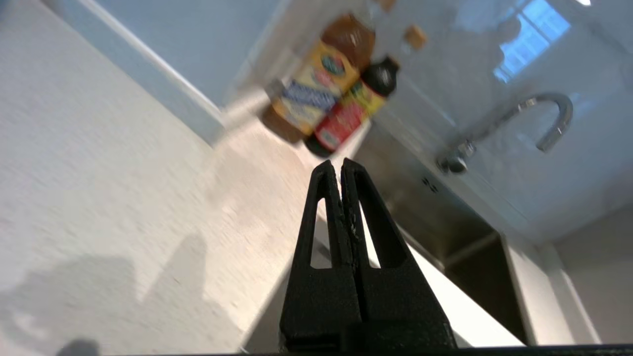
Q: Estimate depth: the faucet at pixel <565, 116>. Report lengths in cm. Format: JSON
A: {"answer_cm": 81.3}
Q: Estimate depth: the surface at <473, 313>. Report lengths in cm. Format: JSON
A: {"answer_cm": 50.4}
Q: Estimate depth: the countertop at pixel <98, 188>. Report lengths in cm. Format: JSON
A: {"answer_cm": 28.9}
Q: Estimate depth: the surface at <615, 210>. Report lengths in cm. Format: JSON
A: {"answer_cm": 90.6}
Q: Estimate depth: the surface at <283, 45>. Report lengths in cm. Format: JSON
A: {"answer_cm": 40.4}
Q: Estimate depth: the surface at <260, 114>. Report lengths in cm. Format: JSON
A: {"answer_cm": 50.5}
